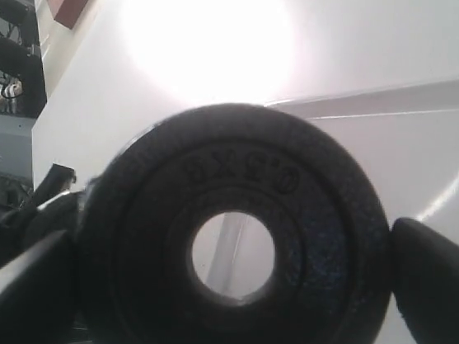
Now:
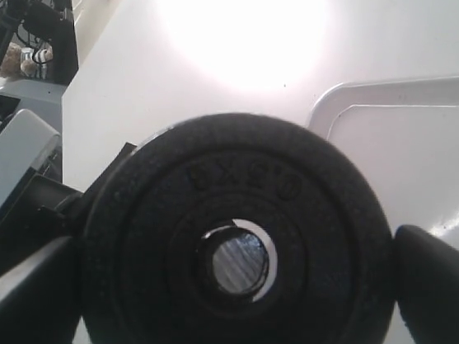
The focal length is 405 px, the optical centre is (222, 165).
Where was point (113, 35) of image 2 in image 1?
[79, 68]
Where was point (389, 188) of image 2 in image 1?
hidden
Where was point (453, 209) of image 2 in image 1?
hidden
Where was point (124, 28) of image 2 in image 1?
[89, 60]
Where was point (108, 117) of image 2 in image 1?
[75, 144]
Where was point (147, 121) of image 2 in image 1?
[111, 146]
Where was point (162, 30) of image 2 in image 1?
[124, 60]
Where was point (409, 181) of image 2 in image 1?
hidden
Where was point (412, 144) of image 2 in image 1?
hidden
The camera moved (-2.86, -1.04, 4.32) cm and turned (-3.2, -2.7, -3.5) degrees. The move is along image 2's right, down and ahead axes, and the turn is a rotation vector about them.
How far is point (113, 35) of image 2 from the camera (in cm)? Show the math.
Match in image 1: (79, 68)
Lens distortion: small
Without the rotation = (79, 68) rotated by (3.2, 2.7, 3.5) degrees = (105, 37)
Parallax in x = 105 - 113 = -8 px, too small to triangulate
Estimated depth ~ 86.1 cm
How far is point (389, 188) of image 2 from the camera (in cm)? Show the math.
Match in image 1: hidden, so can't triangulate
Estimated depth ~ 25.4 cm
